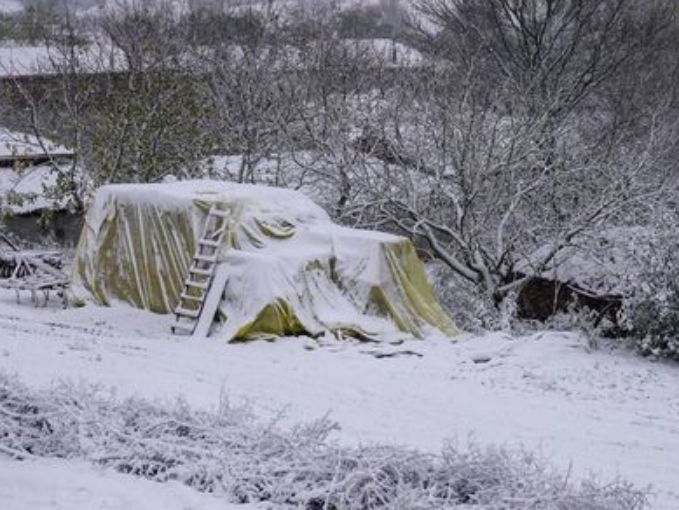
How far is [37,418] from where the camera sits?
26.3ft

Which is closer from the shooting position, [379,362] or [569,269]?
[379,362]

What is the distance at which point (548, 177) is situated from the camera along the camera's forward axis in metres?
18.7

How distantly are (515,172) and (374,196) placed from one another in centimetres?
282

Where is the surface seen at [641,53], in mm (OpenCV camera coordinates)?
(8608, -5746, 28073)

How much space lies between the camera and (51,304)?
1791cm

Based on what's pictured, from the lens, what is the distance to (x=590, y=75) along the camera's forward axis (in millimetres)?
26267

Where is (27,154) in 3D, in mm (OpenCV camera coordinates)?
(-8181, -2628, 26043)

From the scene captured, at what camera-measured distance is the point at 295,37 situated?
112 feet

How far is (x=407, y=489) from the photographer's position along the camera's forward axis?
6669 mm

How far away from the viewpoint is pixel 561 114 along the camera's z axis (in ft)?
78.4

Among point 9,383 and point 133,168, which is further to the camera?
point 133,168

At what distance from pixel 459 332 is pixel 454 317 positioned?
5.98 ft

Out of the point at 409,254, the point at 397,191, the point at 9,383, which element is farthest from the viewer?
the point at 397,191

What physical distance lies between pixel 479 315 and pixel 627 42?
13.7m

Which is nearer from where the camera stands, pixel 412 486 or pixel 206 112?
pixel 412 486

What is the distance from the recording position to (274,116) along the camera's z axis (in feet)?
76.3

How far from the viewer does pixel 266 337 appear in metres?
13.7

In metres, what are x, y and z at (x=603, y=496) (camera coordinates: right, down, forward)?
(1.75, 1.61, 6.52)

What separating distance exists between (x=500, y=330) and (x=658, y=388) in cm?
413

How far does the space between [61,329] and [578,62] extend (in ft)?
56.7

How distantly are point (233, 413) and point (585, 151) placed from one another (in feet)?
47.4

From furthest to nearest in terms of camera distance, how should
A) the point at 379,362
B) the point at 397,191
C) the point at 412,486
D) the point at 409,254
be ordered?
the point at 397,191 → the point at 409,254 → the point at 379,362 → the point at 412,486
